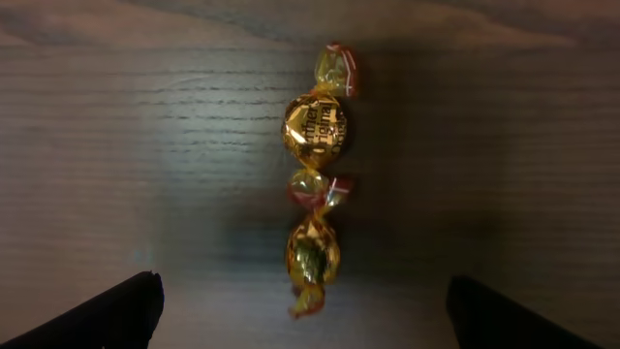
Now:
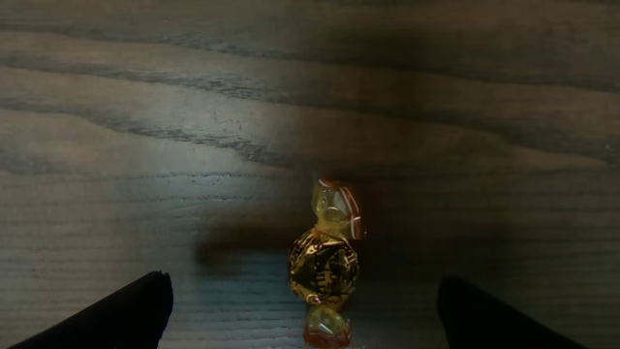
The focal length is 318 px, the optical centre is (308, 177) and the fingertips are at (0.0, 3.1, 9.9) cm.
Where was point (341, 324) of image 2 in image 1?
[321, 184]
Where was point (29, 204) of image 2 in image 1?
[51, 74]
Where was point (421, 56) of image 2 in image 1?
out of view
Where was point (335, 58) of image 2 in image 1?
out of view
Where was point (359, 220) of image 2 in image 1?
[355, 78]
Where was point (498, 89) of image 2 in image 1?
out of view
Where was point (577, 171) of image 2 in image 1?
[553, 50]
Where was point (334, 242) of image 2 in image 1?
[329, 101]
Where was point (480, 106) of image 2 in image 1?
out of view
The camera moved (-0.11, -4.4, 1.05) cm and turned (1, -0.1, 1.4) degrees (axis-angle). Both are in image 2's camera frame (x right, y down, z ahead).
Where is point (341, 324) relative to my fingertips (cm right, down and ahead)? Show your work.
Match in image 1: (321, 184)
Lens distortion: small
With the camera's turn undone = (321, 184) rotated by (-1, 0.1, -1.4) degrees = (322, 189)
Shift in y = 189 − 324 = -135 px
Pixels from centre = 189 − 177 = 12 px
Depth = (focal length × move down − pixels from centre × move ahead) / shift = (318 × (-4.4) − 12 × 1.05) / (-135) = (-1399.2 − 12.6) / (-135) = -1411.8 / (-135) = 10.5 cm
Right of the camera = (x − centre x) × depth / focal length = (341 − 308) × 10.5 / 318 = 1.1 cm
Down from the camera = (y − centre y) × depth / focal length = (324 − 177) × 10.5 / 318 = 4.9 cm
From the fingertips = (right, down, depth) − fingertips = (1.1, 4.9, 10.5) − (0.0, 3.1, 9.9) = (1.1, 1.8, 0.6) cm
Would closing now pinch that exact spot? maybe
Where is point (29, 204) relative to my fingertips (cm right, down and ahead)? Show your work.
Match in image 1: (51, 74)
Lens distortion: small
With the camera's turn undone = (51, 74) rotated by (-1, 0.1, -1.4) degrees = (51, 86)
Shift in y = 86 − 204 = -118 px
Pixels from centre = 86 − 177 = -91 px
Depth = (focal length × move down − pixels from centre × move ahead) / shift = (318 × (-4.4) − (-91) × 1.05) / (-118) = (-1399.2 − (-95.55)) / (-118) = -1303.65 / (-118) = 11.0 cm
Right of the camera = (x − centre x) × depth / focal length = (29 − 308) × 11.0 / 318 = -9.7 cm
Down from the camera = (y − centre y) × depth / focal length = (204 − 177) × 11.0 / 318 = 0.9 cm
From the fingertips = (right, down, depth) − fingertips = (-9.7, 0.9, 11.0) − (0.0, 3.1, 9.9) = (-9.7, -2.2, 1.1) cm
Would closing now pinch that exact spot? no
